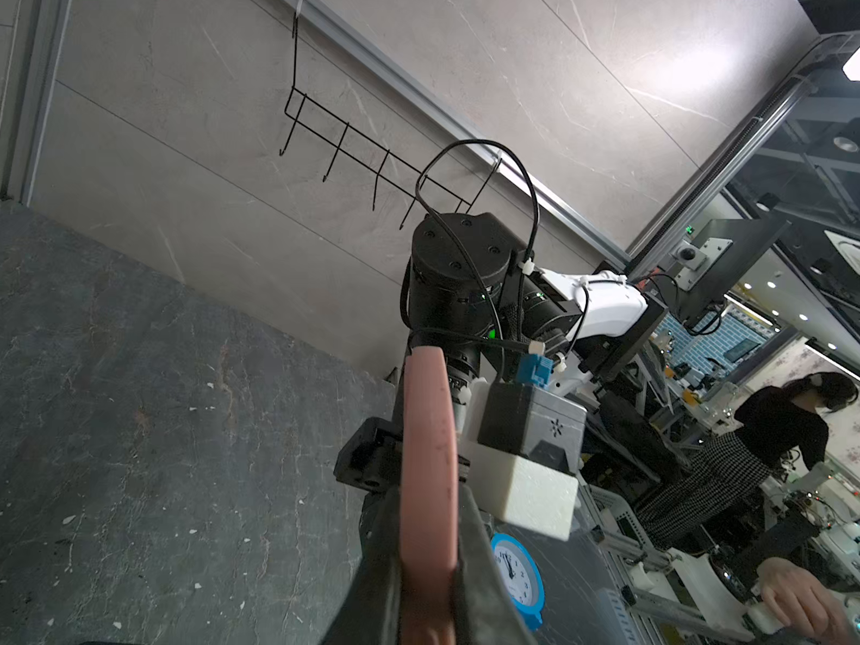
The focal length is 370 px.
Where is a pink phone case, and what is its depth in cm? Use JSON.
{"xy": [427, 422], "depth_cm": 7.9}
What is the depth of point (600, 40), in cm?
59.3
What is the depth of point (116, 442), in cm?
40.5
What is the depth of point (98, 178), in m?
0.623
